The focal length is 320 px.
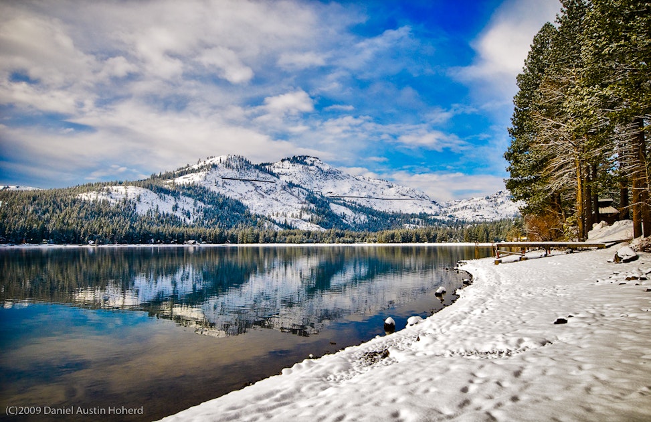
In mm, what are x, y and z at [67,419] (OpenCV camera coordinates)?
(-7455, 6032, 9273)

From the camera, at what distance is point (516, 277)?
22.4 meters

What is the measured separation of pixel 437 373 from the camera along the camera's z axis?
686 cm

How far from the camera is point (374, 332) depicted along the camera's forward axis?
16.5 m

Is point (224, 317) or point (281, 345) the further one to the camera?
point (224, 317)

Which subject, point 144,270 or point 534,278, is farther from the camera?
point 144,270

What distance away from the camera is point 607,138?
20.7 meters

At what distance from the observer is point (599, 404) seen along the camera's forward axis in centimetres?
454

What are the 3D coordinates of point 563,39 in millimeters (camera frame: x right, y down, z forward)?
(20641, -14914, 27844)

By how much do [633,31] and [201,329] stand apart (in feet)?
88.9

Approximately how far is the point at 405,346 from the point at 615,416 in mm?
6388

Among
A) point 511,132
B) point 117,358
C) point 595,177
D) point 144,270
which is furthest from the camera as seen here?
point 144,270

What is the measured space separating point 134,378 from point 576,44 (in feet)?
122

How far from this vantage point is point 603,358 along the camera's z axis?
247 inches

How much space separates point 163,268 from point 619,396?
200 ft

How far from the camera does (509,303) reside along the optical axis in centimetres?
1430

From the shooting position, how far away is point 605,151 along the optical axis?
22.7 metres

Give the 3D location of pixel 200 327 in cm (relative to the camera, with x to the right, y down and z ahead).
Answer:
(-736, 683, 1886)

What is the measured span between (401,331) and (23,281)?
1840 inches

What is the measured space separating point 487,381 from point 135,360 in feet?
45.6

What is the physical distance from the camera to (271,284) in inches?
1479

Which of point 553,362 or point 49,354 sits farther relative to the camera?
point 49,354

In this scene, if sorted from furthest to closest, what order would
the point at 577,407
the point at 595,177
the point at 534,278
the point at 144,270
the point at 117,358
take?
the point at 144,270
the point at 595,177
the point at 534,278
the point at 117,358
the point at 577,407
